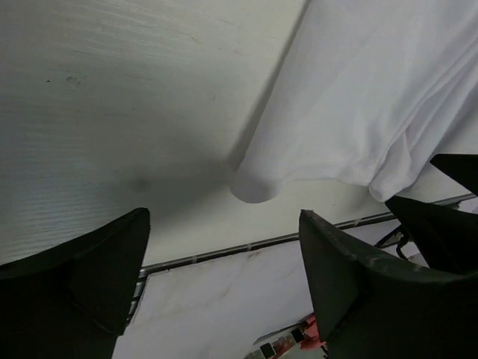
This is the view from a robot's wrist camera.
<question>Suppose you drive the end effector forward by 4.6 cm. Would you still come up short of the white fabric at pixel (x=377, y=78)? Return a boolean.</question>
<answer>true</answer>
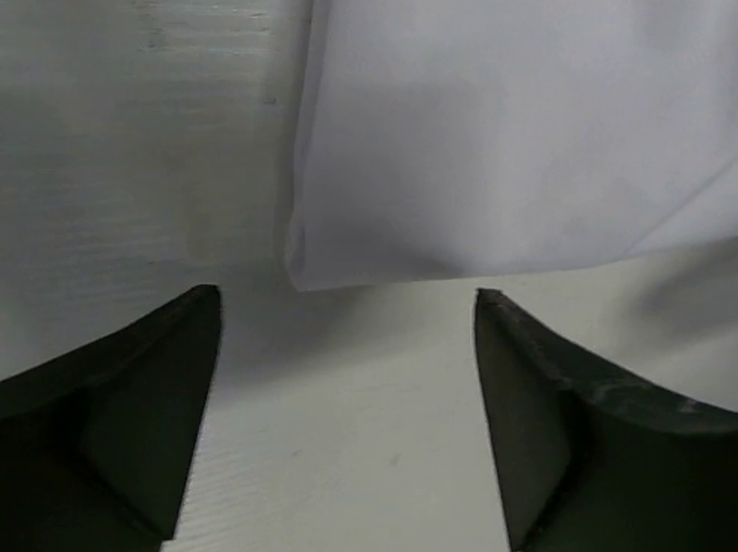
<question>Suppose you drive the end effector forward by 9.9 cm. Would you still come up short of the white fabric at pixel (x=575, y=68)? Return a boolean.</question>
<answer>false</answer>
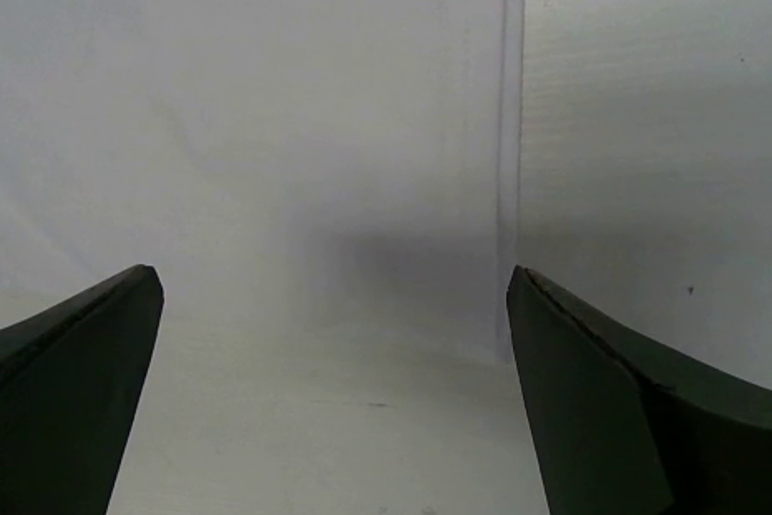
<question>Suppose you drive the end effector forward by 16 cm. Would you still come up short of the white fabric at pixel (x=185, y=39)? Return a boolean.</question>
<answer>false</answer>
